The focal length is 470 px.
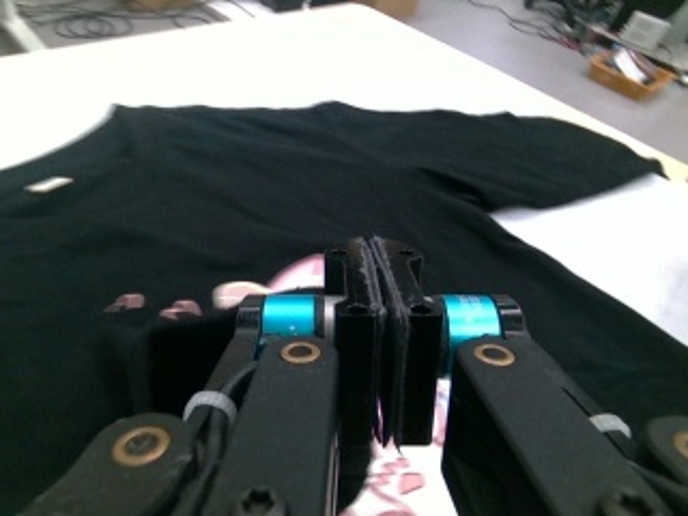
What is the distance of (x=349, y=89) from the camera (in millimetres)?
399

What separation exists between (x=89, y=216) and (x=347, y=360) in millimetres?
199

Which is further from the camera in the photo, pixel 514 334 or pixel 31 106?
pixel 31 106

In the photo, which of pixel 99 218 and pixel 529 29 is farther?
pixel 529 29

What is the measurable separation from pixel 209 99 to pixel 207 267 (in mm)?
172

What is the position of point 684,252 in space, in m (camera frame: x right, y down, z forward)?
(0.233, -0.004, 0.329)

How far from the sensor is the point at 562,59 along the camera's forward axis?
2.662 metres

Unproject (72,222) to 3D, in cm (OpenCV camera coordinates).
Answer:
(-13.3, -1.7, 22.1)

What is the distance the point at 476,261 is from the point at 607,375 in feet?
0.278

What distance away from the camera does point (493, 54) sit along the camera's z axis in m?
2.496

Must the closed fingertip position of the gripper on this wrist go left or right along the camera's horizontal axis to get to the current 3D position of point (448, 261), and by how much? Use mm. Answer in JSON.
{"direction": "right", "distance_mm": 53}

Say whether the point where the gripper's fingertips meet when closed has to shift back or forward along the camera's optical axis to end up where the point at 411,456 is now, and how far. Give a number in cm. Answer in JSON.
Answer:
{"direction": "forward", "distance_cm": 6.8}

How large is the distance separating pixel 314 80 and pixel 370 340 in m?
0.360

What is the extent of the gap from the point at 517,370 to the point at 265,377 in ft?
0.116

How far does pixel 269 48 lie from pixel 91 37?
1.622m

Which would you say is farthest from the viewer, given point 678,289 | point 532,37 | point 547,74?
point 532,37

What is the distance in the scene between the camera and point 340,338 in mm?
79

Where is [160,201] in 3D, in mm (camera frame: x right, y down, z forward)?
(-99, -31, 245)

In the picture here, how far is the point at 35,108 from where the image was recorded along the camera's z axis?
28.9 centimetres

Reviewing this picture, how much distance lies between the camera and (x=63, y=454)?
14.9 centimetres

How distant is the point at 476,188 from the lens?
0.306 m

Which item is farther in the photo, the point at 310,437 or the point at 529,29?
the point at 529,29

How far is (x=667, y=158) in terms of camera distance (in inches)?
18.38

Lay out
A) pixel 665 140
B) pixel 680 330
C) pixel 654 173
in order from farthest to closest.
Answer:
pixel 665 140, pixel 654 173, pixel 680 330

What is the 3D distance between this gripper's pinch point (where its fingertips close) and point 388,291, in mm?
28

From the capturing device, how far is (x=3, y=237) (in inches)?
8.09

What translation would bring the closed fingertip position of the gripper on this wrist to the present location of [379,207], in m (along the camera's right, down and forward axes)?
(0.016, -0.038, 0.167)
